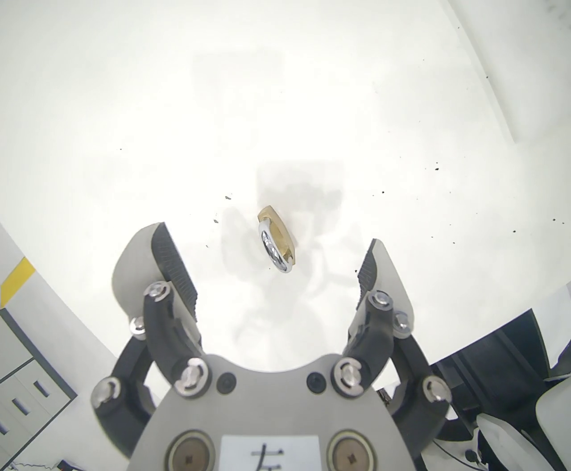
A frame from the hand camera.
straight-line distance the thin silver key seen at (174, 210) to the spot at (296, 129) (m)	No thin silver key in this image
